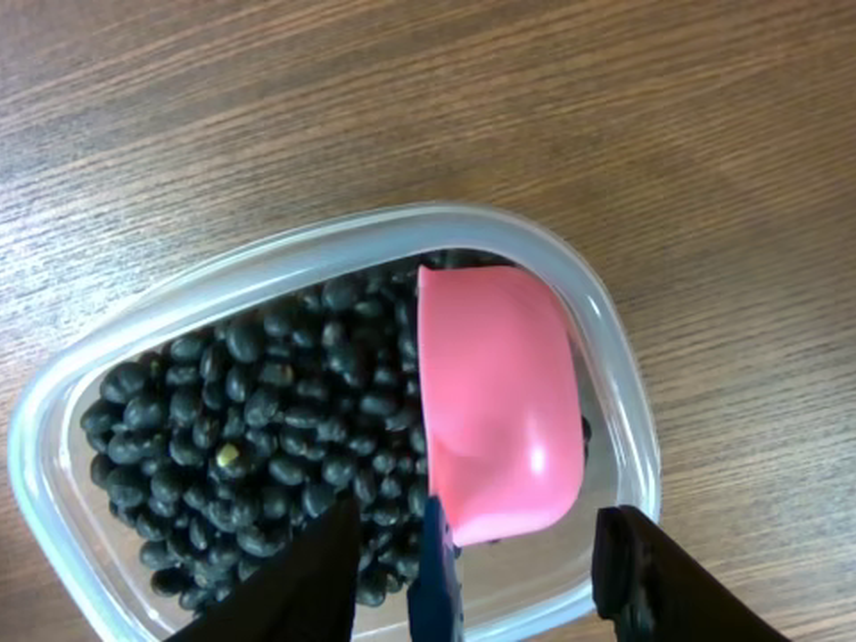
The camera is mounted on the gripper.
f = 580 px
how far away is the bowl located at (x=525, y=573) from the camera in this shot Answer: ~16 cm
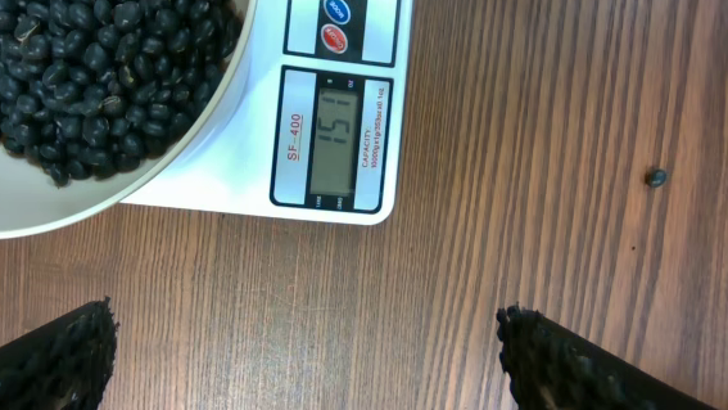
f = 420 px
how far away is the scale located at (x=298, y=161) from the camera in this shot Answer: ~20 cm
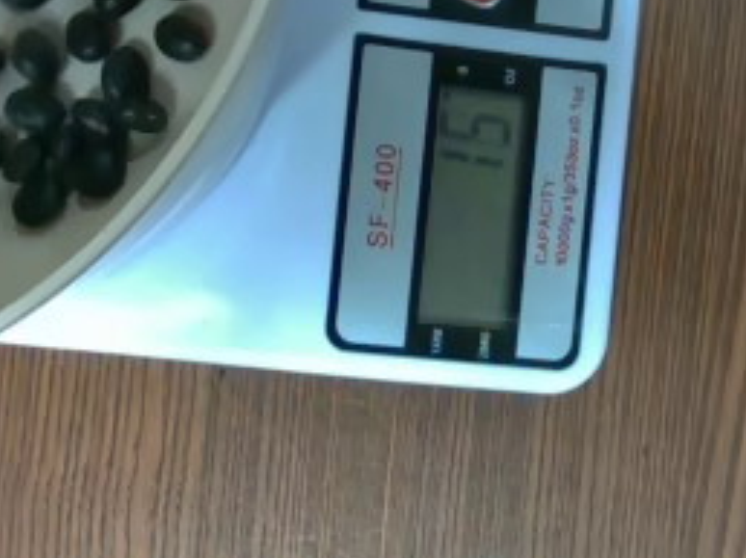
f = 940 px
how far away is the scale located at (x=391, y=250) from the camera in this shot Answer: ~20 cm
